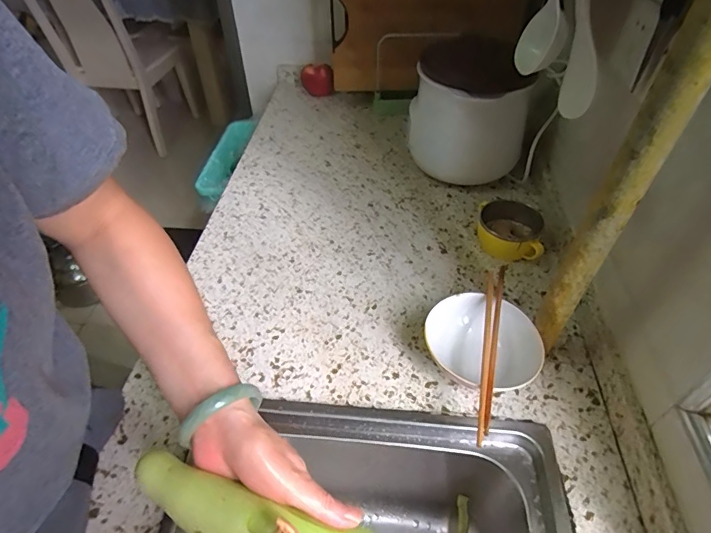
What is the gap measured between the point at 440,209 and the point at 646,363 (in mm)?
398

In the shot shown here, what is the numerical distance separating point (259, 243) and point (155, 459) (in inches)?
17.01

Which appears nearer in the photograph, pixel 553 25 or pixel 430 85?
pixel 553 25

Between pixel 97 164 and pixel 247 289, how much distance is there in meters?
0.365

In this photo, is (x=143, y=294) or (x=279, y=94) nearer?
(x=143, y=294)

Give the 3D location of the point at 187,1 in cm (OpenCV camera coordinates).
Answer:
(-80.3, -126.7, 207.5)

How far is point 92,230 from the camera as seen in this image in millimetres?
357

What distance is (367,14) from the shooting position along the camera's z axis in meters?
0.884

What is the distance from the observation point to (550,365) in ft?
1.802

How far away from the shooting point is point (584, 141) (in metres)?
0.690

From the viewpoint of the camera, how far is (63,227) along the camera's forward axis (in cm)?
35.7

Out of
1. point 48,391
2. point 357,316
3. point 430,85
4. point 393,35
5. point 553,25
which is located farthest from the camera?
point 393,35

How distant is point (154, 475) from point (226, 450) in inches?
2.29

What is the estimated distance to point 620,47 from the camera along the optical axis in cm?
55.1

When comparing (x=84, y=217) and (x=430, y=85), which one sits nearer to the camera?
(x=84, y=217)

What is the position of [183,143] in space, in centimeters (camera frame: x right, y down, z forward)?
(-99.8, -71.4, 252.2)

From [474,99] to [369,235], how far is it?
263 mm

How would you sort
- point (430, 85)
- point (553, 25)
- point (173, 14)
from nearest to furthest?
point (553, 25), point (430, 85), point (173, 14)

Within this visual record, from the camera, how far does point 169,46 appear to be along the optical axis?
2331 mm

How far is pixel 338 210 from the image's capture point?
30.36 inches

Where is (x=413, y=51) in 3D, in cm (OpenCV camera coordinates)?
(11.8, -43.9, 88.5)

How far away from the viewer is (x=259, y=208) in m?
0.778

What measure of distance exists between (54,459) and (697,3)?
499mm
